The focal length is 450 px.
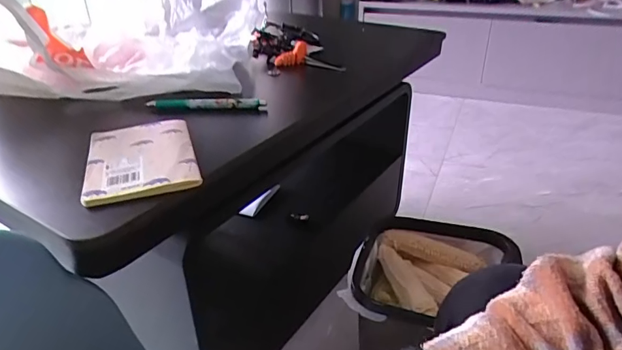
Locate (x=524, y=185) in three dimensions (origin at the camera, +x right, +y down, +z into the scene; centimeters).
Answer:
(60.1, 2.8, 126.3)

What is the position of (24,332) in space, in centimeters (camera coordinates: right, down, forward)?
(-20.9, 11.5, 32.8)

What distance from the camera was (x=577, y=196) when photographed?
3.996ft

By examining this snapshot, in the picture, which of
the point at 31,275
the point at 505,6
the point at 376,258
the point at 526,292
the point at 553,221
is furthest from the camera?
the point at 505,6

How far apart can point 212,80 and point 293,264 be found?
32.4 centimetres

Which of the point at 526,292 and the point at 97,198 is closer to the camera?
the point at 526,292

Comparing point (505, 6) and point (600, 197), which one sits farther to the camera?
point (505, 6)

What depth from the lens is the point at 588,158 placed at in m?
1.340

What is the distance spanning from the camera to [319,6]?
1.714 m

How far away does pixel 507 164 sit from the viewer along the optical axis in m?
1.352

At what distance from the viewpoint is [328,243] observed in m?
0.762

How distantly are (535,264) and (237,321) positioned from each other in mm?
498

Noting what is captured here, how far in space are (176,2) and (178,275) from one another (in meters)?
0.402

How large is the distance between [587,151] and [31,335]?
58.97 inches

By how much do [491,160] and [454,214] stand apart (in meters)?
0.317

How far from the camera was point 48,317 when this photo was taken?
0.345m

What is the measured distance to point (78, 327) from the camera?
36.5 centimetres

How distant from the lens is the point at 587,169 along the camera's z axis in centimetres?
129.1

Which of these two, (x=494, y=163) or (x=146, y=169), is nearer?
(x=146, y=169)

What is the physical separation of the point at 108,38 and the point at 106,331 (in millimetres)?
424

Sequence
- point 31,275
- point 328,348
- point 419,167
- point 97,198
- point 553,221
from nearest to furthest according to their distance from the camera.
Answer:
point 31,275
point 97,198
point 328,348
point 553,221
point 419,167

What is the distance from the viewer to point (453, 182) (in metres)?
1.255

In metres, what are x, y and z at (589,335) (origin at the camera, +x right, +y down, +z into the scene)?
(0.153, 0.089, 0.247)
